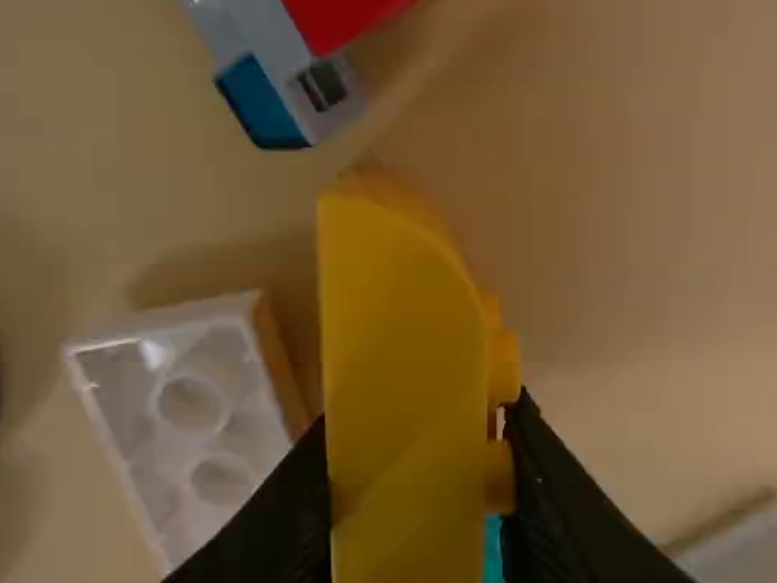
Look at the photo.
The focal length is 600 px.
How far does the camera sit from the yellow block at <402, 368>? 6.8 cm, roughly.
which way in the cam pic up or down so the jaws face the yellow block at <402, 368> It has to go up to point at the yellow block at <402, 368>.
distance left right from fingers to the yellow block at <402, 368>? Best guess: 0.3 cm to the left.
